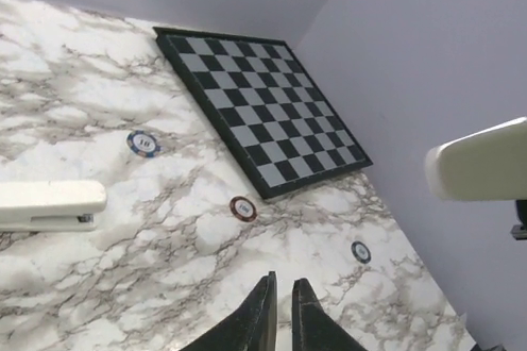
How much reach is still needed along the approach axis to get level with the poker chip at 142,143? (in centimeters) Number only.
33.3
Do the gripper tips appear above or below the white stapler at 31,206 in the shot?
Below.
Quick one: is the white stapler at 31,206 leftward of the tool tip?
Yep.
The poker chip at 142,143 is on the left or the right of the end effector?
left
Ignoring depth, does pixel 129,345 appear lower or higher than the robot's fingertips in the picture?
Lower.
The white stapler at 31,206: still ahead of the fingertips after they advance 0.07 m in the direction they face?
Yep.
